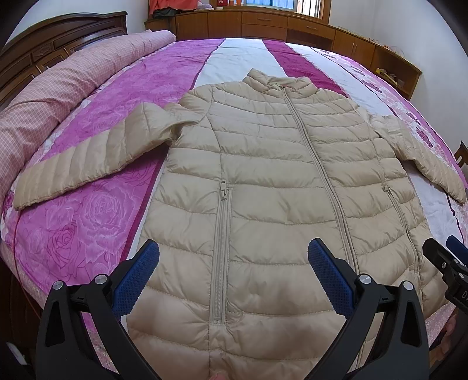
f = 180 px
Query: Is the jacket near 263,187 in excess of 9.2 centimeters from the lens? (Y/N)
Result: Y
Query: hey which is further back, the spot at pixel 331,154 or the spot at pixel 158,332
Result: the spot at pixel 331,154
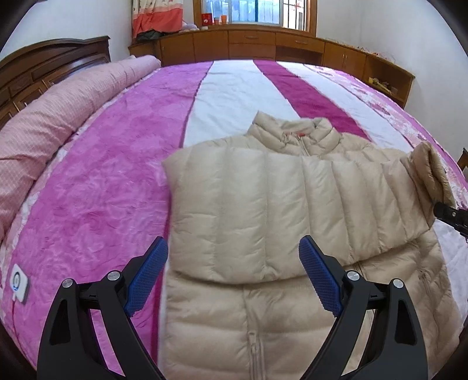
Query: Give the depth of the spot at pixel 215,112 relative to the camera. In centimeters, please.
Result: roughly 42.7 centimeters
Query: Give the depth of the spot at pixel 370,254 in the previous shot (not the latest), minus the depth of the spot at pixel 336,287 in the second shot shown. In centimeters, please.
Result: 8.1 centimeters
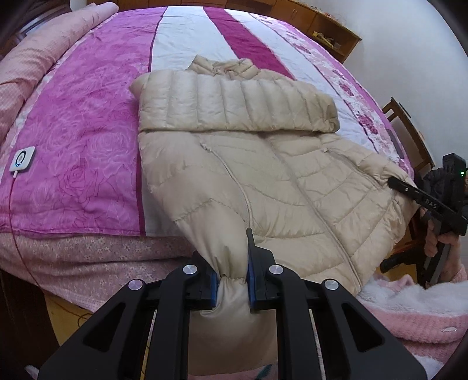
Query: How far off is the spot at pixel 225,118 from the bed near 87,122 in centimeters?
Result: roughly 29.4 centimeters
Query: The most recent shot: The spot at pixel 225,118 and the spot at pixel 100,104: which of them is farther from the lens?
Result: the spot at pixel 100,104
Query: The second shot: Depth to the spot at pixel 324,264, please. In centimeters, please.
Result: roughly 7.8 centimeters
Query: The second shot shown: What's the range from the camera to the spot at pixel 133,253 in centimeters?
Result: roughly 19.7 centimeters
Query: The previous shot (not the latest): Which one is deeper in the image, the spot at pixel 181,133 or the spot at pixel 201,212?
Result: the spot at pixel 181,133
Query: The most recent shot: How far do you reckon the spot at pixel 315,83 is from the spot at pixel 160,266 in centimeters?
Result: roughly 71.5 centimeters
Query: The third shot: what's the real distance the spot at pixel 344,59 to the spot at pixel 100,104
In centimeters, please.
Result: roughly 248.2 centimeters
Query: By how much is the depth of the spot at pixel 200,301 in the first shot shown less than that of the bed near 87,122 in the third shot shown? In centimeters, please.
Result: 13.1 centimeters
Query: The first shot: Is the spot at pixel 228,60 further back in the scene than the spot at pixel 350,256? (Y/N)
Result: Y
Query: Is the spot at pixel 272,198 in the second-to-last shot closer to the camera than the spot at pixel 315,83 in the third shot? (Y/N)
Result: Y
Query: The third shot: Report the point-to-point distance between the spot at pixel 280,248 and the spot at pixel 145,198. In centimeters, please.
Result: roughly 19.6 centimeters
